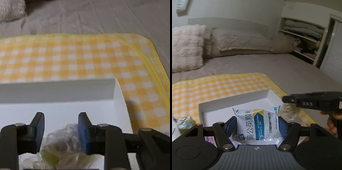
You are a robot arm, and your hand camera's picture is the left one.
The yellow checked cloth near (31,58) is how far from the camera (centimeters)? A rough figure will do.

about 48 cm

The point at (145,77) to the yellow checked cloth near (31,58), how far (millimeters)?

about 278 mm

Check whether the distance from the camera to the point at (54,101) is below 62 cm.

yes

